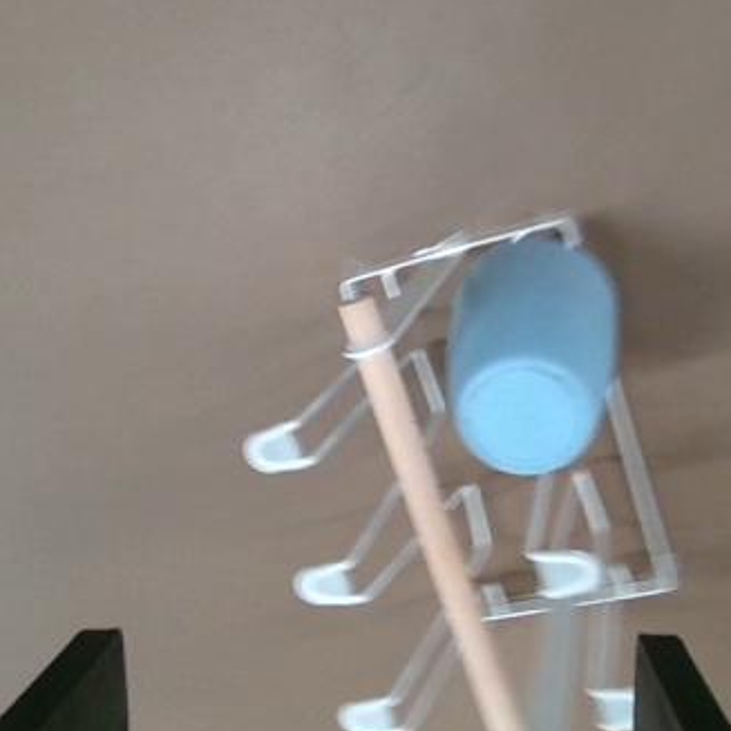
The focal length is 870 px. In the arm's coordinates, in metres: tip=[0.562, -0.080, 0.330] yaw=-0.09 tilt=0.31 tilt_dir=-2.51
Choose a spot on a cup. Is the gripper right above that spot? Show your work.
Cup: at (533, 361)
Going straight down, the gripper lands at: (512, 393)
Offset right in the image ≈ 0.008 m
Offset up in the image ≈ 0.013 m
Image right, in the arm's axes = (cos(yaw), sin(yaw)) = (cos(-0.09), sin(-0.09)) = (0.996, -0.090)
Image up, in the arm's axes = (-sin(yaw), cos(yaw)) = (0.090, 0.996)
Move = offset right × image right + offset up × image up = 0.008 × (0.996, -0.090) + 0.013 × (0.090, 0.996) = (0.009, 0.012) m
New position = tip + move = (0.562, -0.080) + (0.009, 0.012) = (0.571, -0.068) m
Length of the move = √(0.009² + 0.012²) = 0.015 m
Lined up (within 0.02 m)? 0.015 < 0.02, so yes
